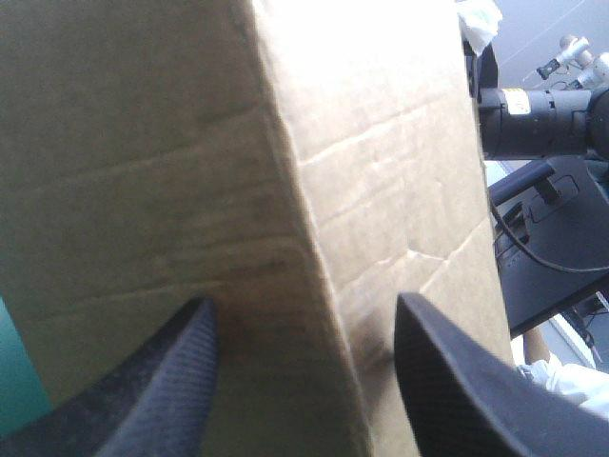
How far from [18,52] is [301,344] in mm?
101

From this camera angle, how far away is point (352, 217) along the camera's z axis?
0.12 meters

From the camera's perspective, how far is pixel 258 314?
113 mm

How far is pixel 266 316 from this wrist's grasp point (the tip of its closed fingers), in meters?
0.01

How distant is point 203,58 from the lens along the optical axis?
3.94 inches

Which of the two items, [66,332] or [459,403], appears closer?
[459,403]

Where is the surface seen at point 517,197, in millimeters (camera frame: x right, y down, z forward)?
(473, -16, 1037)

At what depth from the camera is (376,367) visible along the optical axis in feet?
0.40

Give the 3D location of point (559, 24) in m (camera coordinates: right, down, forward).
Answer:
(1.362, -0.952, 2.500)

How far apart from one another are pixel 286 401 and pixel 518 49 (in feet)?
9.58

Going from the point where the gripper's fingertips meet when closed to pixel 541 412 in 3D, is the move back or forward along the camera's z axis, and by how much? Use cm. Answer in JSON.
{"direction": "back", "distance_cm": 5.3}

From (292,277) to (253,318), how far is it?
0.02m

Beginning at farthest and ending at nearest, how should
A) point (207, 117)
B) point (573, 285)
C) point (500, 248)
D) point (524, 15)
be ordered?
point (524, 15), point (500, 248), point (573, 285), point (207, 117)

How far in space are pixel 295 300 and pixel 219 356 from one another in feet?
0.09

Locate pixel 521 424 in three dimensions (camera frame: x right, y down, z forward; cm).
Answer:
(3.0, 3.0, 6.5)

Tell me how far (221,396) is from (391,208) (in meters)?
0.07

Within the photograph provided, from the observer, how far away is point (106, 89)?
11.3cm

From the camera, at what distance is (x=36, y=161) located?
0.13 meters

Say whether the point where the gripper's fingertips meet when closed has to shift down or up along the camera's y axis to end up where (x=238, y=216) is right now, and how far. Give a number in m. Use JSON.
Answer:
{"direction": "up", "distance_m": 0.029}

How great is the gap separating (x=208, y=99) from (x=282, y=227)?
32 mm

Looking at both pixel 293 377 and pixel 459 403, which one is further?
pixel 293 377

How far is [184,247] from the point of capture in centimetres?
11.6

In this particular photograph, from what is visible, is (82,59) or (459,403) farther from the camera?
(82,59)

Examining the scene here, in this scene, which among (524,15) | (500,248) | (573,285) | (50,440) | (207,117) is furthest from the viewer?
(524,15)

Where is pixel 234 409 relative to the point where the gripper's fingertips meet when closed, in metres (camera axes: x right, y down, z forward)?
(-0.019, 0.022, 0.005)

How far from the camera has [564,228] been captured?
0.82 meters

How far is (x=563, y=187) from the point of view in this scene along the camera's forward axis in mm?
936
